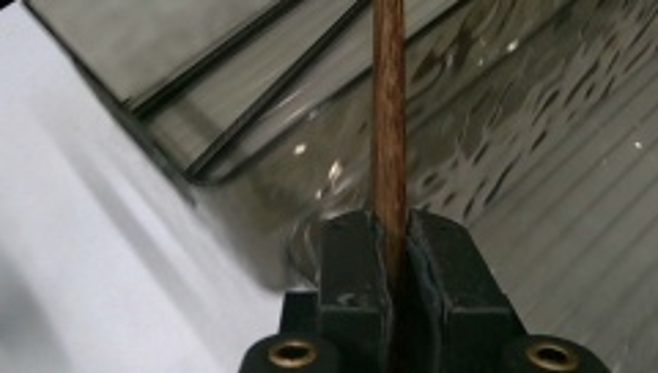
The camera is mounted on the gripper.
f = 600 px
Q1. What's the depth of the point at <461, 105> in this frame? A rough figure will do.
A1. Approx. 18 cm.

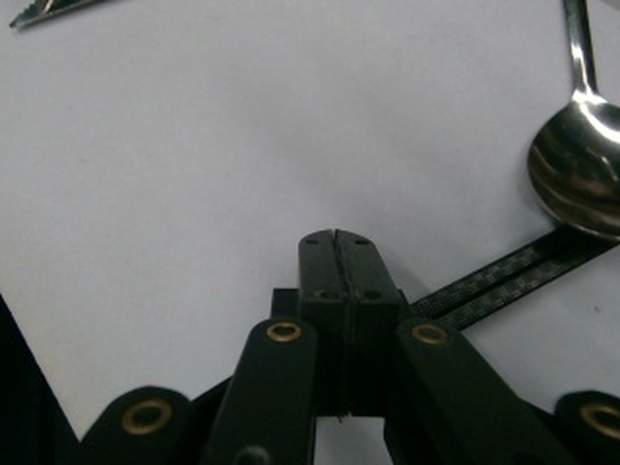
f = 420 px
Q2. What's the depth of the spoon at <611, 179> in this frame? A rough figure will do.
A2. Approx. 10 cm.

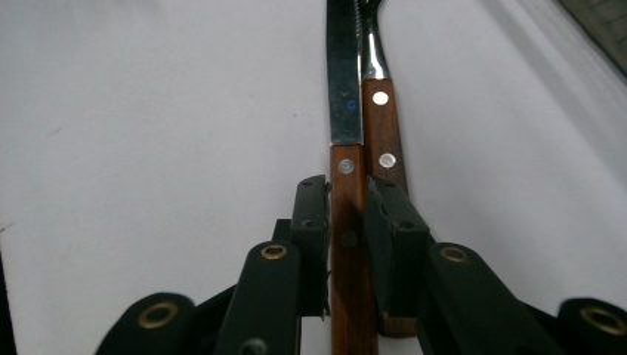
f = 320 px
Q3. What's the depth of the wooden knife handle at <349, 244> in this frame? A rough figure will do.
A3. Approx. 10 cm.

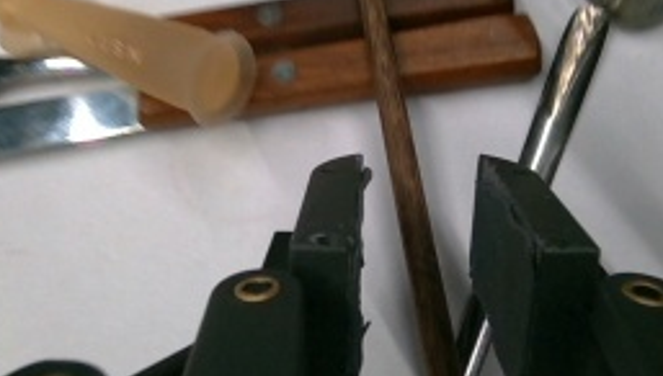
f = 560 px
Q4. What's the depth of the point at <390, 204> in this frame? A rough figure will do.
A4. Approx. 13 cm.

